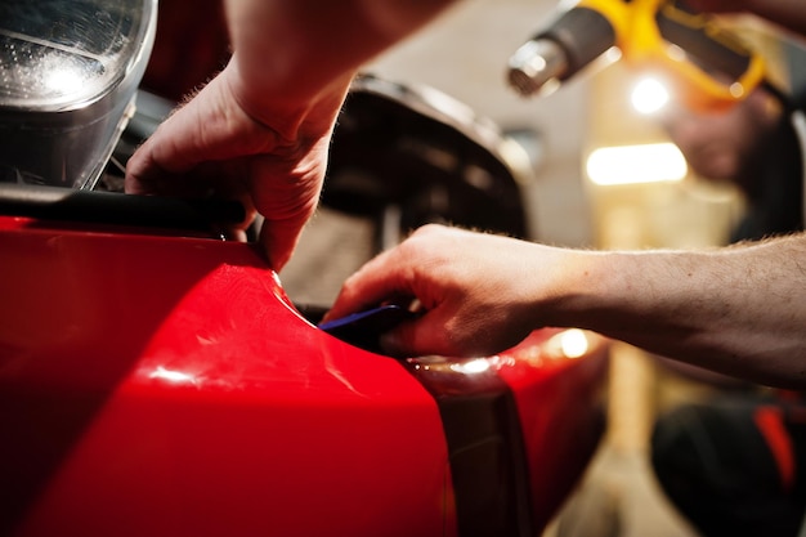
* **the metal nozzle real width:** 3cm
